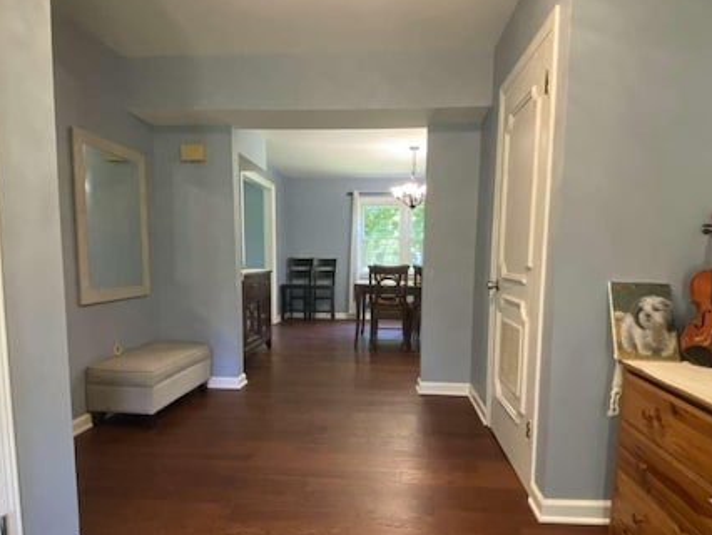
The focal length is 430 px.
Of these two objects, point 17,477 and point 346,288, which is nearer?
point 17,477

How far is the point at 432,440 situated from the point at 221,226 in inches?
84.8

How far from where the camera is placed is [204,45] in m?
2.80

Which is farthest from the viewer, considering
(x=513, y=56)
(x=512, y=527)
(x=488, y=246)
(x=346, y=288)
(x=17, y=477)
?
(x=346, y=288)

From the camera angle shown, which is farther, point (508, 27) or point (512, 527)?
point (508, 27)

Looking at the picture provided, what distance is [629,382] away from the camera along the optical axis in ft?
4.76

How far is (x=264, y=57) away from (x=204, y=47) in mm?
369

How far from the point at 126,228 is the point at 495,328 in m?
2.56

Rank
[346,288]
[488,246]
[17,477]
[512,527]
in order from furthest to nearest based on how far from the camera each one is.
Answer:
[346,288], [488,246], [512,527], [17,477]

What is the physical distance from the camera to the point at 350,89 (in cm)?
281

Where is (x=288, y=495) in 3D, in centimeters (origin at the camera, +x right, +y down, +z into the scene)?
(-29, 101, 180)

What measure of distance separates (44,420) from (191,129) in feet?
8.16

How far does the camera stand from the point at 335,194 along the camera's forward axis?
7.20 m

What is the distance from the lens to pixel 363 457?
7.06ft

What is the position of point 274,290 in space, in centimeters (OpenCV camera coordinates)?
(-122, 38, 654)

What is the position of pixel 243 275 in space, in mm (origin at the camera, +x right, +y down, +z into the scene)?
(-983, 85, 3787)

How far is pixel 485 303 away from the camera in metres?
2.78

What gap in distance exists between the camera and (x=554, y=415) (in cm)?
163

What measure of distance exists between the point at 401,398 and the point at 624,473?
1.76 meters

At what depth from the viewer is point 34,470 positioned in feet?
4.11

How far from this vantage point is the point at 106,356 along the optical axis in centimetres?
275

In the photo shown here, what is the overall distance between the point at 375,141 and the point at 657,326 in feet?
12.9

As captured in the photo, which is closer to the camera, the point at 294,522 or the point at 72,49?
the point at 294,522
